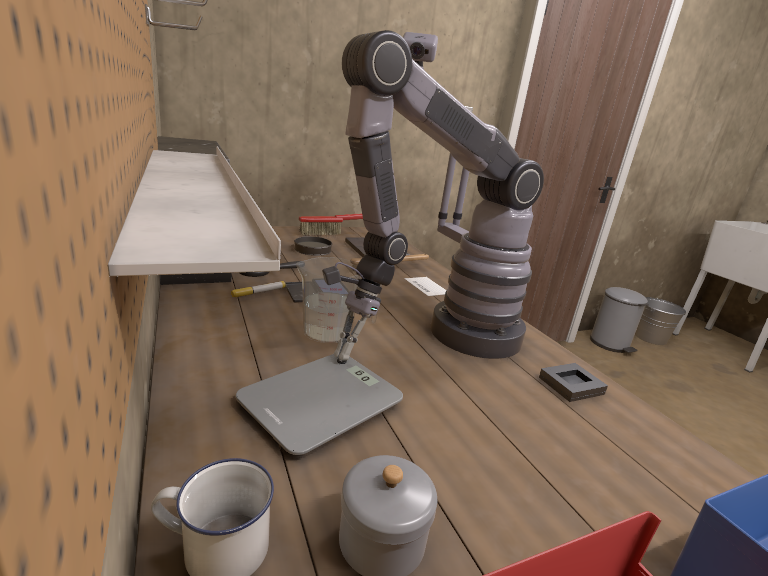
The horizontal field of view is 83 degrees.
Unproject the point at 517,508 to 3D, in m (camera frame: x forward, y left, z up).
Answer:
(0.542, -0.167, -0.276)

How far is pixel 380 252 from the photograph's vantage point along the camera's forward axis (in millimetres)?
730

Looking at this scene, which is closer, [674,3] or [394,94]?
[394,94]

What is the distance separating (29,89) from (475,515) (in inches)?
22.12

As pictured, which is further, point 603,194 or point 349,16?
point 603,194

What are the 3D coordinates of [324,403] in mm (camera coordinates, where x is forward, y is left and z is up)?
(660, 91, -176)

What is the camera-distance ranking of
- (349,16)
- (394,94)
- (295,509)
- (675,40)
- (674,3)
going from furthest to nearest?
(675,40) → (674,3) → (349,16) → (394,94) → (295,509)

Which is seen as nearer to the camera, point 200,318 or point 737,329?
point 200,318

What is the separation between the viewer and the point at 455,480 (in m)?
0.572

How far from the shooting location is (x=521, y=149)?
7.053ft

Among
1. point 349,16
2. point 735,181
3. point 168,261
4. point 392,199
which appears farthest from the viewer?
point 735,181

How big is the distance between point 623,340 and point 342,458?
107.58 inches

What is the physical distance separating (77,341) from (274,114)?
1.750 meters

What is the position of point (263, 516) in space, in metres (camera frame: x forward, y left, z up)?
(0.414, 0.115, -0.219)

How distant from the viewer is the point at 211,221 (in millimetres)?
353

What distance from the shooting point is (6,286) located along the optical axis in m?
0.109

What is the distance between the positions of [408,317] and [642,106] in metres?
2.157

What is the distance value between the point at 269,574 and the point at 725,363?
134.57 inches

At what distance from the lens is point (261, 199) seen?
6.058 ft

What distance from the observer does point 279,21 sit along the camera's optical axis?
1621 millimetres

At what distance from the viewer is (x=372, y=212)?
0.704 m

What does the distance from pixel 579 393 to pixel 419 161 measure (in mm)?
1531

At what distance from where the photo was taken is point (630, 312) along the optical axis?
2721mm
